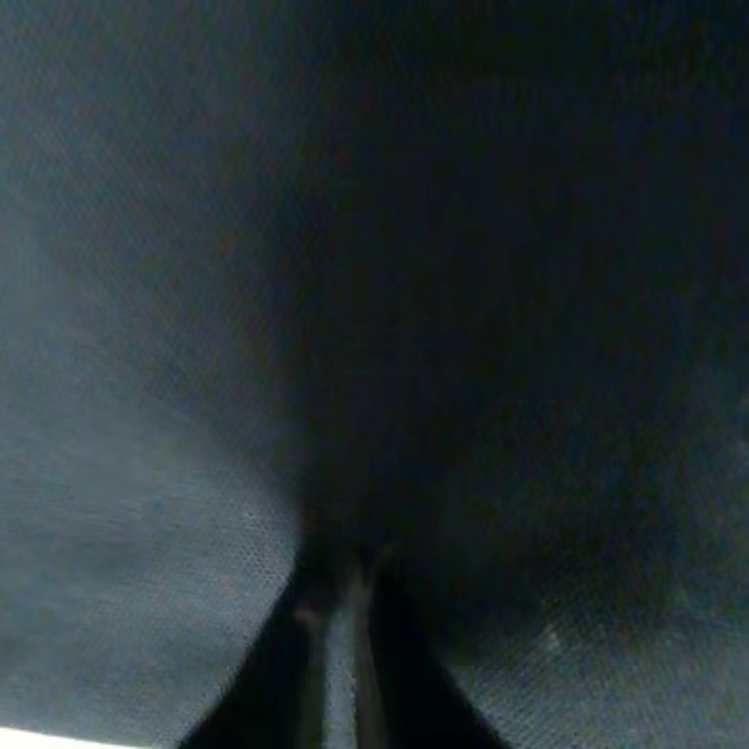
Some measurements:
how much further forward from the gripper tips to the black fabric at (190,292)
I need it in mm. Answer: Roughly 6 millimeters.
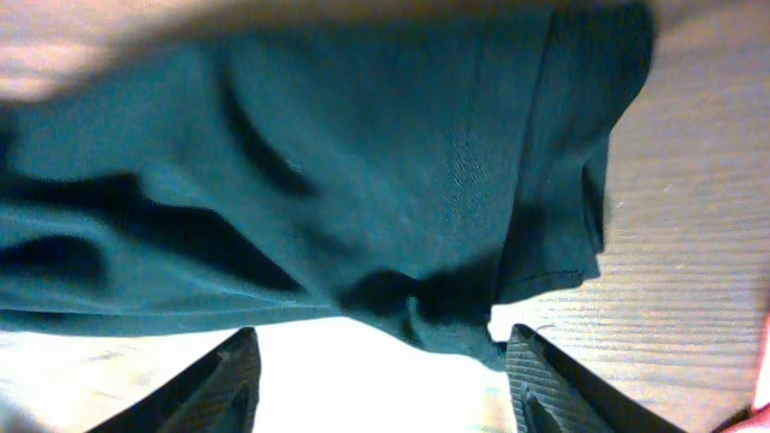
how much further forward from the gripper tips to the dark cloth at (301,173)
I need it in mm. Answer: Roughly 56 millimeters.
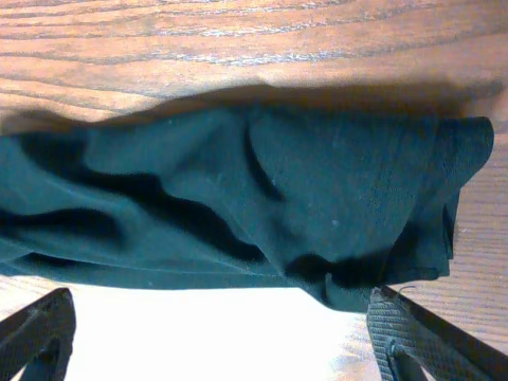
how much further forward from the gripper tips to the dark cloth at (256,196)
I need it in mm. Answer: Roughly 109 millimeters.
